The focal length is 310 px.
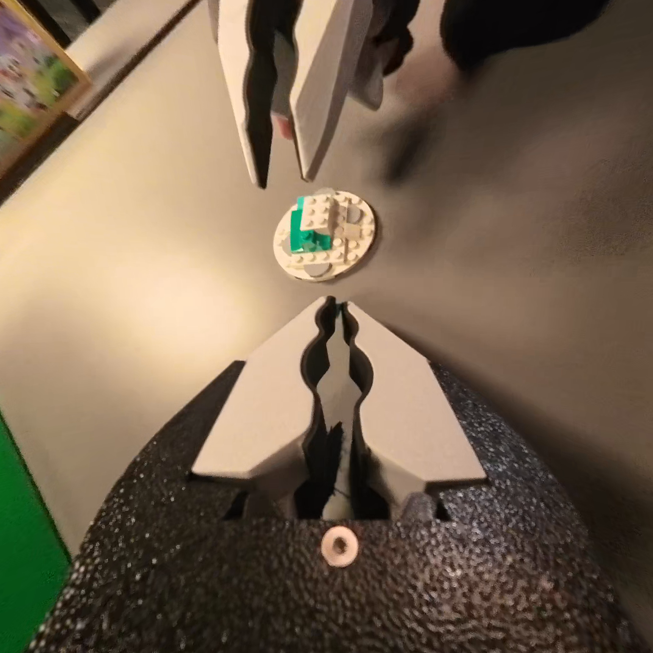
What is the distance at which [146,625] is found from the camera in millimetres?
41

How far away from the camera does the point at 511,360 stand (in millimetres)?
135

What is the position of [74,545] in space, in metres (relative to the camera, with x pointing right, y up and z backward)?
(-0.132, -0.115, -0.162)

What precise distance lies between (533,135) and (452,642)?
0.23 metres

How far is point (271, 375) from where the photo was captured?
0.09 m

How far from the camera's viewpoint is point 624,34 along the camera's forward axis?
181mm

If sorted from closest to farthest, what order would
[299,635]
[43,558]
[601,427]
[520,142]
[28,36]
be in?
1. [299,635]
2. [601,427]
3. [43,558]
4. [520,142]
5. [28,36]

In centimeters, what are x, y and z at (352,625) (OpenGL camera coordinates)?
(0.4, -4.1, -4.1)

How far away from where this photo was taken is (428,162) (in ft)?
0.62

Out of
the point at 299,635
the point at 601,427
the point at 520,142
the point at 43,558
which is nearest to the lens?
the point at 299,635

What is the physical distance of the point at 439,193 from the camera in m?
0.18

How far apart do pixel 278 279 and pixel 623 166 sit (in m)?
0.19

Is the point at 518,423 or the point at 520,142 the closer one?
the point at 518,423

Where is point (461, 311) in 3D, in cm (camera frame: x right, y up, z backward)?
(6.7, 0.7, -14.9)

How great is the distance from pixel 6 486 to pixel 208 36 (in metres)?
0.42

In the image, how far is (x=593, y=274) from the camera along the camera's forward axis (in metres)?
0.14

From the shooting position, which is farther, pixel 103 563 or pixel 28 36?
pixel 28 36

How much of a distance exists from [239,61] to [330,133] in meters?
0.05

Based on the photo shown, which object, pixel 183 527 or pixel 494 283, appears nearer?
pixel 183 527

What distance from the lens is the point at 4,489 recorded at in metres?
0.17

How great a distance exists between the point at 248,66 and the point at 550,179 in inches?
6.24

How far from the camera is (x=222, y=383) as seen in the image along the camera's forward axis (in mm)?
88

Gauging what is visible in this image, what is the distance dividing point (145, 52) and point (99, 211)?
23.0cm
